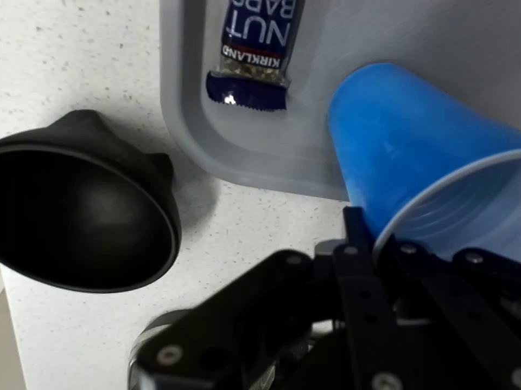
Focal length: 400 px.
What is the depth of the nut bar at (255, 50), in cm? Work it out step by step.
True size ~ 3.6 cm
Endpoints: (221, 45), (290, 57)
Apparent size = sqrt((290 - 221)**2 + (57 - 45)**2) = 70 px
Depth = focal length * true size / apparent size = 400 * 3.6 / 70 = 20.6 cm
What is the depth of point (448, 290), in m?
0.097
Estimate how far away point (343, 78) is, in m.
0.232
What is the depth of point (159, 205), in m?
0.216
